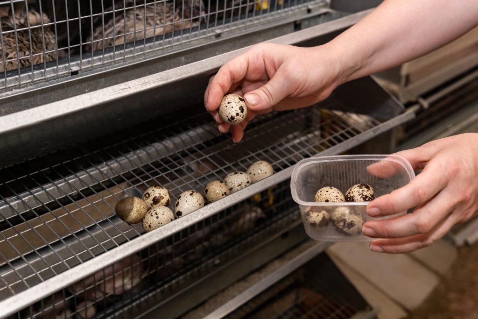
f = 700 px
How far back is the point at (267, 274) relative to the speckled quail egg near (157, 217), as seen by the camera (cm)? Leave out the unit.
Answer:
17.5
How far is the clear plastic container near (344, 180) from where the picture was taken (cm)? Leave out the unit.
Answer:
71.3
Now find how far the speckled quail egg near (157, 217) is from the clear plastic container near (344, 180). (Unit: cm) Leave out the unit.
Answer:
19.3
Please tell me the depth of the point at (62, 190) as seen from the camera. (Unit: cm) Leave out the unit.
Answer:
70.1
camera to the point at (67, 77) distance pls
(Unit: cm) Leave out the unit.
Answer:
65.5
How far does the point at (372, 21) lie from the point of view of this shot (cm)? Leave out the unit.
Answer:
75.3
